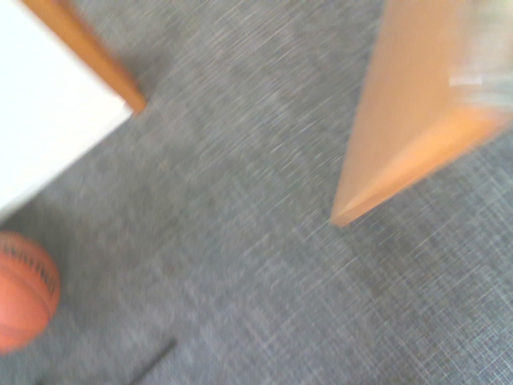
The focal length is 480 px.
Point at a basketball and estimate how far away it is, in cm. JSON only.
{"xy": [26, 293], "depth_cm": 96.8}
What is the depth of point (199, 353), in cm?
108.7
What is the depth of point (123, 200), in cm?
113.0
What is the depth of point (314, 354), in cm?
107.3
